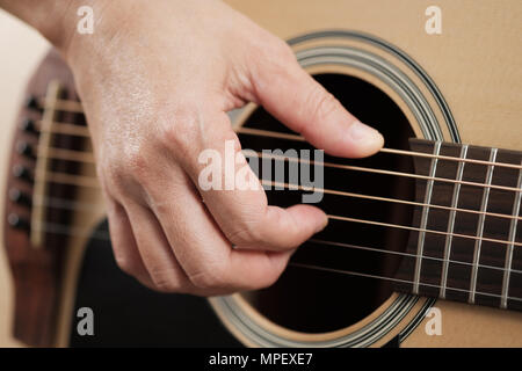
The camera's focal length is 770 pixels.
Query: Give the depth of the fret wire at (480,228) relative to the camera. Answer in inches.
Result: 9.9 in
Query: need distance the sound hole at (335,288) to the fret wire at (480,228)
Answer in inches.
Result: 3.1 in
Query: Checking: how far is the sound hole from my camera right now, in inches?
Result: 12.3 in
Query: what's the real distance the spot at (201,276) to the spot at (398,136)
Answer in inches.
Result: 3.6 in
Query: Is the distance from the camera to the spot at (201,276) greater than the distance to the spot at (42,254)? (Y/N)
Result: N
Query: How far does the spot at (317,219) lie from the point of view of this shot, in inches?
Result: 10.6 in
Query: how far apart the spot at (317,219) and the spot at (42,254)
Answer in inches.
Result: 5.3 in
